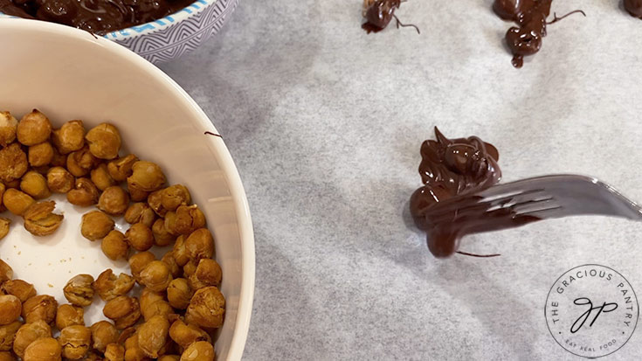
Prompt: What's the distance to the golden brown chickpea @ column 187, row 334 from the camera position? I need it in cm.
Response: 24.5 centimetres

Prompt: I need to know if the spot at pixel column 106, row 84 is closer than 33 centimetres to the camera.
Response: yes

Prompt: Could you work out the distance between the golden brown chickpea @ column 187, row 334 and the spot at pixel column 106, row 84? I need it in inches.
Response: 2.9 inches

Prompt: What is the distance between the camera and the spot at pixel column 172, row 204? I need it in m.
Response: 0.263 metres

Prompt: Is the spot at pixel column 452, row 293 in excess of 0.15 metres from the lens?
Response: yes

